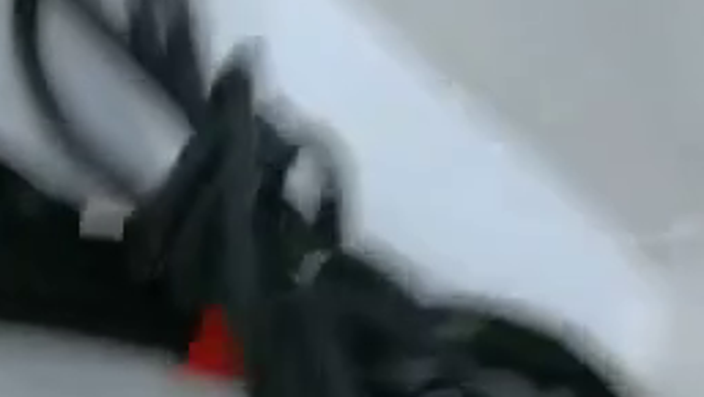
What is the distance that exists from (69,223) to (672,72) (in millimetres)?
129

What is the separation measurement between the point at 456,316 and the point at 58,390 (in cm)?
8.0

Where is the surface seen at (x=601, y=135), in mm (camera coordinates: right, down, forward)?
(62, -16, 215)

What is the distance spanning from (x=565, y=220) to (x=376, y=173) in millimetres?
54

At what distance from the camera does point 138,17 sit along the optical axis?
20.3cm

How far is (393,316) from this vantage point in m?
0.186

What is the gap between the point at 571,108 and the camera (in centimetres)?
21.4

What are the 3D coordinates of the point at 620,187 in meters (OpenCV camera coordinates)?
(0.070, -0.003, 0.224)

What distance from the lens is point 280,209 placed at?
0.185 meters

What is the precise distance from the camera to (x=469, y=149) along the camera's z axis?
0.762ft

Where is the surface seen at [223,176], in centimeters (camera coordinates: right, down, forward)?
(-2.3, -0.4, 17.7)

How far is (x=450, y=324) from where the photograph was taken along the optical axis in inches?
7.50

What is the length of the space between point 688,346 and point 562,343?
44 millimetres

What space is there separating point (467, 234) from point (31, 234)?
0.099 meters

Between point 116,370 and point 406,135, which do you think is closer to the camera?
point 116,370

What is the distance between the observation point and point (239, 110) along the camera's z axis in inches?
7.26

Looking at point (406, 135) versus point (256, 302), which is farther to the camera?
point (406, 135)

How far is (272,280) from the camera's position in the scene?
177 mm

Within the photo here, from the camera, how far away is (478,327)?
192 mm

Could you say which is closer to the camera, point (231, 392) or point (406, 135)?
point (231, 392)

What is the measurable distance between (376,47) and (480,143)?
36 millimetres
